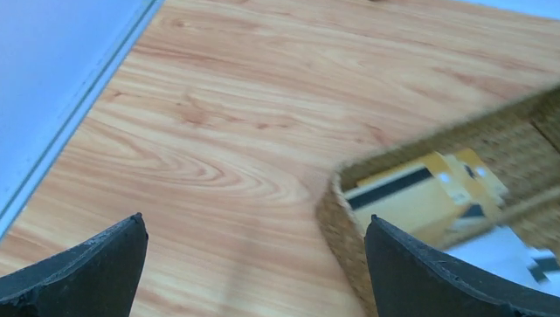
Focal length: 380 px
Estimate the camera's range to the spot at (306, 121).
Approximately 38.8 centimeters

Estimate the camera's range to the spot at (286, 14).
Approximately 47.5 centimeters

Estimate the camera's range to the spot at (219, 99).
Approximately 39.8 centimeters

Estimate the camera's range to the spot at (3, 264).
Approximately 29.5 centimeters

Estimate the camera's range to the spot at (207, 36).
Approximately 44.9 centimeters

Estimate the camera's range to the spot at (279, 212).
Approximately 33.2 centimeters

